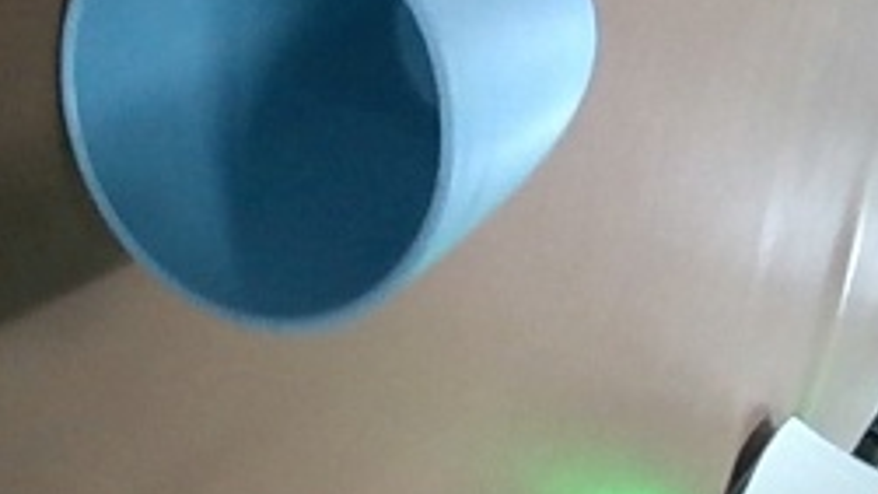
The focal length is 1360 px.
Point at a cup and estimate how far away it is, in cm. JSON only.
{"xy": [320, 68], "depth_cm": 30.3}
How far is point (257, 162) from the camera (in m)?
0.28
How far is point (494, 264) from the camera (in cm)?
43.2
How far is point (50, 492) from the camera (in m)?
0.28
